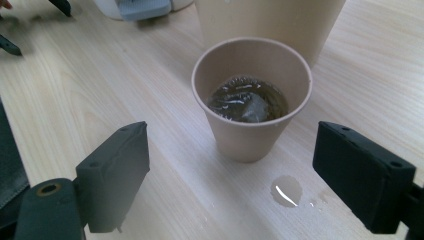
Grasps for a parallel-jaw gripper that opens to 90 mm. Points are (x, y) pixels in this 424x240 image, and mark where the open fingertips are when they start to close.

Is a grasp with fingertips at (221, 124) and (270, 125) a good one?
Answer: No

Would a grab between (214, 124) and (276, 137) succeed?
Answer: No

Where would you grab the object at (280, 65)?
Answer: [[195, 121], [299, 131]]

